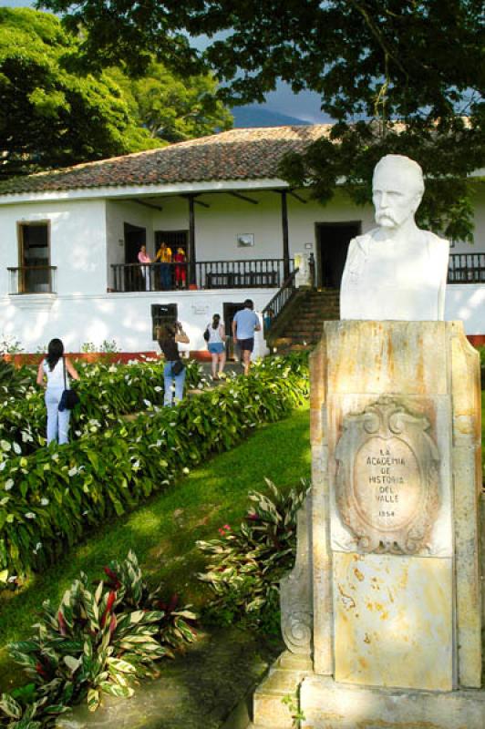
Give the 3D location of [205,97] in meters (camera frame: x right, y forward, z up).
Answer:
(-0.49, 11.48, 3.52)

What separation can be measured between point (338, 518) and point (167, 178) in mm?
20224

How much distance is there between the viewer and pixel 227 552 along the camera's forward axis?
20.8ft

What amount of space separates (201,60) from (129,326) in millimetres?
13687

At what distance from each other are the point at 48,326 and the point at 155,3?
15651 mm

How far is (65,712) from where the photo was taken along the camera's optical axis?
437 centimetres

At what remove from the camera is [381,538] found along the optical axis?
3.97 m

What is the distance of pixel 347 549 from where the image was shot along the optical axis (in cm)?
405

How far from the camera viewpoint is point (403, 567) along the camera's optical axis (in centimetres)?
396

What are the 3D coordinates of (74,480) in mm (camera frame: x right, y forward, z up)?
(-1399, 7234, -967)

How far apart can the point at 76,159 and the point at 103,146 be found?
1.45 meters

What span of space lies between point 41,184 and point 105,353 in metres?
5.38

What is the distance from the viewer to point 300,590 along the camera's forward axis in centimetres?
432

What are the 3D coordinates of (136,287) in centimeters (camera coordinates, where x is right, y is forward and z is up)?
(-300, 2456, 218)

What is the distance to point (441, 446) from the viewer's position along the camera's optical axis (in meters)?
3.88

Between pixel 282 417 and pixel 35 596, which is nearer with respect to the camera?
pixel 35 596

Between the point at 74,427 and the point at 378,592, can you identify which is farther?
the point at 74,427

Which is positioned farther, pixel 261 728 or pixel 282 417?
pixel 282 417

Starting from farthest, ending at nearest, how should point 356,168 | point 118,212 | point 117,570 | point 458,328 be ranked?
point 118,212
point 356,168
point 117,570
point 458,328

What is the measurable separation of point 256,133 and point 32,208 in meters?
8.23

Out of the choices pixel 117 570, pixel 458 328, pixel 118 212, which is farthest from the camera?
pixel 118 212

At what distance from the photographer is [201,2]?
9.91 meters

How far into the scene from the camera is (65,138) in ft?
98.8
